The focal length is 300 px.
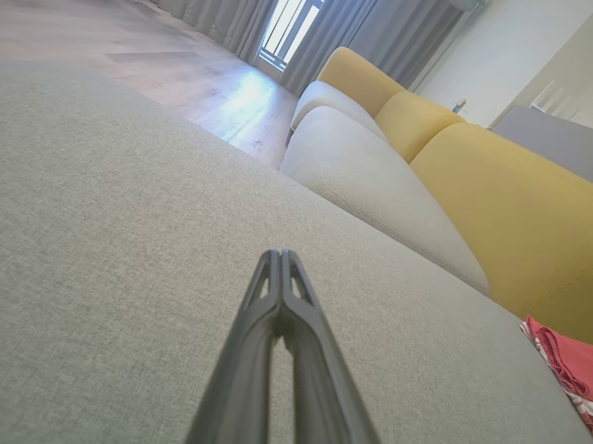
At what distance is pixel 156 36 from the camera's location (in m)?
2.162

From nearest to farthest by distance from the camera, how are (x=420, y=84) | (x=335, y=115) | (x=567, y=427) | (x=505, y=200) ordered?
1. (x=567, y=427)
2. (x=505, y=200)
3. (x=335, y=115)
4. (x=420, y=84)

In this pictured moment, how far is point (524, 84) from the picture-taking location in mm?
1683

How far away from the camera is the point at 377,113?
2.699m

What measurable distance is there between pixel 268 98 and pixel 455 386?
265.1 cm

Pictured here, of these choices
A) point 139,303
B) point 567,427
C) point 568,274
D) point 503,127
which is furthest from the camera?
point 503,127

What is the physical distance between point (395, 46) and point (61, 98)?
12.070 ft

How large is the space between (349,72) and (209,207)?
106.22 inches

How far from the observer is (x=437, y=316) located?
34.6cm

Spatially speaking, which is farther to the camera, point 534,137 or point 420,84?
point 420,84

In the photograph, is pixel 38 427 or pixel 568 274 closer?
pixel 38 427

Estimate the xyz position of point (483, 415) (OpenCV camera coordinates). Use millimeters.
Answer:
(165, 171, 261)

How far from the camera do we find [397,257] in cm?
42.5

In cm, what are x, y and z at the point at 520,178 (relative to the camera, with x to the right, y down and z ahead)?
(69.5, -13.5, 96.9)

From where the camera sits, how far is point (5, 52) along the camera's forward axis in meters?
0.949

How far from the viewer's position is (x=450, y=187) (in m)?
1.249

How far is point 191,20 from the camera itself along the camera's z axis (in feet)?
10.574

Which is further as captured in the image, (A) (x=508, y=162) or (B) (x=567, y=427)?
(A) (x=508, y=162)

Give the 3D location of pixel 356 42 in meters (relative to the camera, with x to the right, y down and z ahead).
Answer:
(0.631, -1.894, 3.272)

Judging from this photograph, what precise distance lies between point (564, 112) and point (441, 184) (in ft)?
3.206

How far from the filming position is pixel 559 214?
0.781 meters

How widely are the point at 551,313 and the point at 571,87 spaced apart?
1.561 meters

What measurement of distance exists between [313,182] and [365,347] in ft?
1.567
